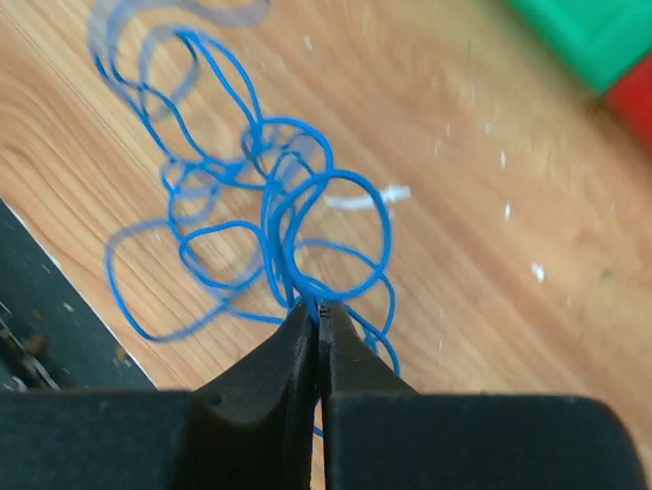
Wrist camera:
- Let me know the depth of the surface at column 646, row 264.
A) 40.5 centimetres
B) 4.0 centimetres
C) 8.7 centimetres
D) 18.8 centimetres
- D
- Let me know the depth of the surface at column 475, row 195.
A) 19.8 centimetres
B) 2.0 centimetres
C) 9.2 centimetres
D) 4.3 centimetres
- A
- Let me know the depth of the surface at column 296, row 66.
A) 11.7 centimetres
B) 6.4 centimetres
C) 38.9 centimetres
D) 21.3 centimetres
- D
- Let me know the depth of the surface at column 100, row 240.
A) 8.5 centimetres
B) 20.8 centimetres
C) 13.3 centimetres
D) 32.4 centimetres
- B
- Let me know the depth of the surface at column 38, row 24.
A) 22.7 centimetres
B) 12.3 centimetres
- A
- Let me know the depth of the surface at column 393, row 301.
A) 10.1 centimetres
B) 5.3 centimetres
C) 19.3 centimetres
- C
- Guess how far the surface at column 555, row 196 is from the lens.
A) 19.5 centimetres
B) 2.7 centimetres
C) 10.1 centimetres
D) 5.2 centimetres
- A
